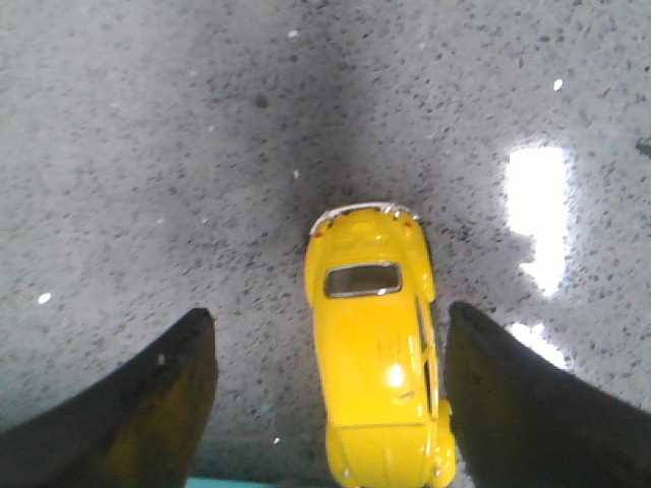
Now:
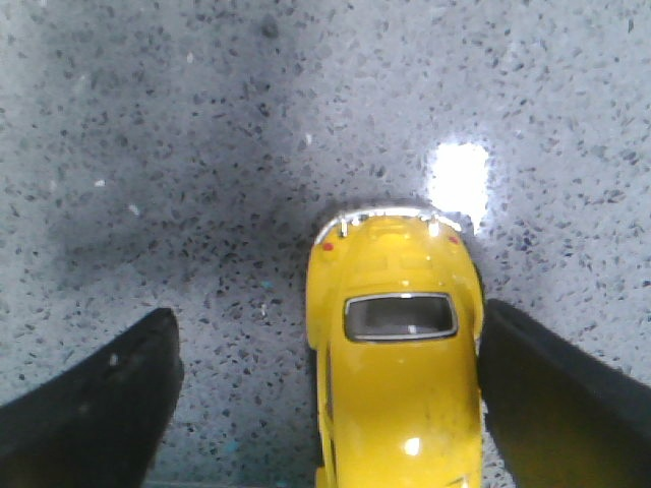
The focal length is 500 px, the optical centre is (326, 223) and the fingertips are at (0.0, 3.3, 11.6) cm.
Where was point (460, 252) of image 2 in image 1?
[412, 234]
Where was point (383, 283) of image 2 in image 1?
[352, 256]
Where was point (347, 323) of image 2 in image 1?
[326, 286]
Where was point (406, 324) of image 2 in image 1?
[366, 285]
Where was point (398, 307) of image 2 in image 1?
[361, 273]
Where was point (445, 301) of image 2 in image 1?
[395, 267]
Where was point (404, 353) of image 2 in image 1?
[363, 305]
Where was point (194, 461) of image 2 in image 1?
[241, 420]
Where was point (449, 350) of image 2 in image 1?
[393, 302]
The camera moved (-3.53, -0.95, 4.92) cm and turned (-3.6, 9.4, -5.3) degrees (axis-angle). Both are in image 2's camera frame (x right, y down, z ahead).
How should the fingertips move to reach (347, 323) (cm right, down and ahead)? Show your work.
Match in image 1: (326, 286)
Lens distortion: small
With the camera's turn undone = (326, 286) rotated by (3.6, -9.4, 5.3) degrees = (239, 251)
Shift in x = 239 − 347 = -108 px
Pixels from centre = 239 − 326 = -87 px
Depth = (focal length × move right − pixels from centre × move ahead) ÷ shift = (500 × (-3.53) − (-87) × 4.92) ÷ (-108) = (-1765 − (-428.04)) ÷ (-108) = -1336.96 ÷ (-108) = 12.4 cm
Right of the camera = (x − centre x) × depth ÷ focal length = (347 − 326) × 12.4 ÷ 500 = 0.5 cm
Down from the camera = (y − centre y) × depth ÷ focal length = (323 − 223) × 12.4 ÷ 500 = 2.5 cm
Offset = (right, down, depth) − fingertips = (0.5, 2.5, 12.4) − (0.0, 3.3, 11.6) = (0.5, -0.8, 0.8) cm
Is that point where the fingertips would close? maybe
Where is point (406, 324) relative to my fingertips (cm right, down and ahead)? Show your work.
Match in image 1: (366, 285)
Lens distortion: small
With the camera's turn undone = (366, 285) rotated by (3.6, -9.4, 5.3) degrees = (279, 253)
Shift in x = 279 − 406 = -127 px
Pixels from centre = 279 − 326 = -47 px
Depth = (focal length × move right − pixels from centre × move ahead) ÷ shift = (500 × (-3.53) − (-47) × 4.92) ÷ (-127) = (-1765 − (-231.24)) ÷ (-127) = -1533.76 ÷ (-127) = 12.1 cm
Right of the camera = (x − centre x) × depth ÷ focal length = (406 − 326) × 12.1 ÷ 500 = 1.9 cm
Down from the camera = (y − centre y) × depth ÷ focal length = (324 − 223) × 12.1 ÷ 500 = 2.4 cm
Offset = (right, down, depth) − fingertips = (1.9, 2.4, 12.1) − (0.0, 3.3, 11.6) = (1.9, -0.9, 0.5) cm
Is that point where the fingertips would close? maybe
